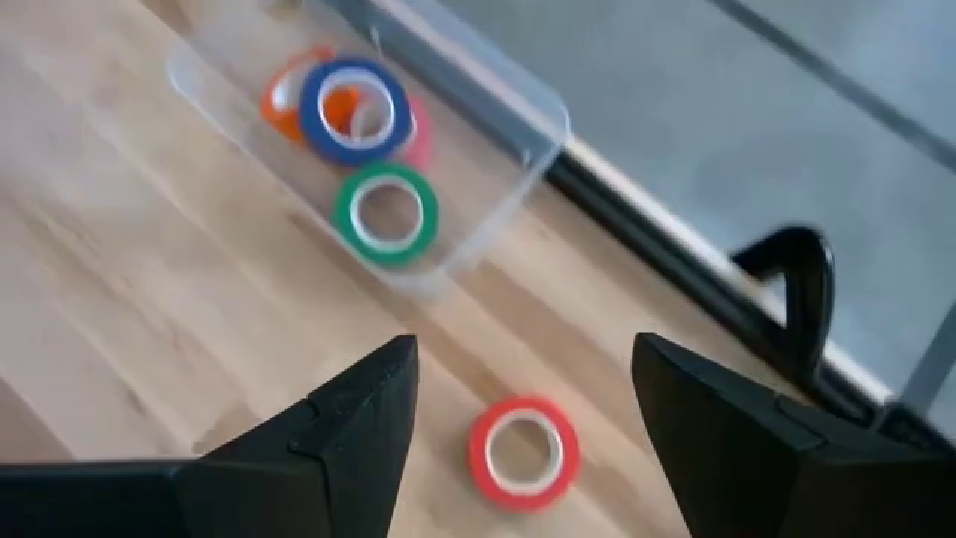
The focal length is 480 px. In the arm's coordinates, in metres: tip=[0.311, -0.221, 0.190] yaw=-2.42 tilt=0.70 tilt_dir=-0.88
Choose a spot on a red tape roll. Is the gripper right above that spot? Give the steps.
Red tape roll: pixel (523, 449)
Where the gripper would land: (498, 406)
Offset right in the image ≈ 0.016 m
Offset up in the image ≈ -0.023 m
Image right, in the arm's axes = (cos(yaw), sin(yaw)) = (cos(-2.42), sin(-2.42)) = (-0.751, -0.661)
Image up, in the arm's axes = (-sin(yaw), cos(yaw)) = (0.661, -0.751)
Move = offset right · image right + offset up · image up = 0.016 · (-0.751, -0.661) + (-0.023) · (0.661, -0.751) = (-0.027, 0.007) m
New position = tip + move = (0.311, -0.221) + (-0.027, 0.007) = (0.284, -0.214) m
Length of the move = √((-0.027)² + 0.007²) = 0.028 m
Lined up (within 0.02 m)? 0.028 ≥ 0.02, so no
